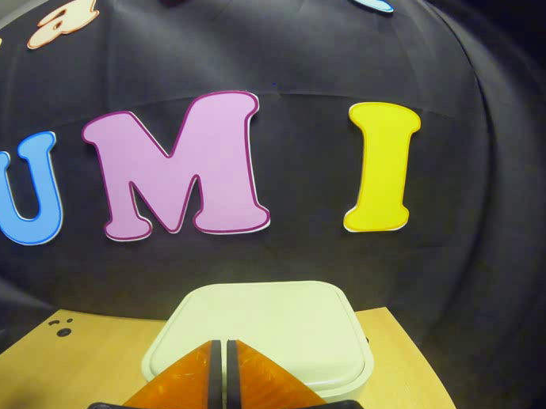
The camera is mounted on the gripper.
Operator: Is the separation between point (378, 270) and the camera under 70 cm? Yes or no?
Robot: Yes
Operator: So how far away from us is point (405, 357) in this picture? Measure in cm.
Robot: 39.4 cm
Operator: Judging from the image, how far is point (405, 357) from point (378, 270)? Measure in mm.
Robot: 239 mm
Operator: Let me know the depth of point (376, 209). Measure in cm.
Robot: 48.3 cm
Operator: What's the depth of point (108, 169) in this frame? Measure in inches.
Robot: 16.1 in
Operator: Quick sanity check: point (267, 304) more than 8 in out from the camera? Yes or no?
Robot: Yes
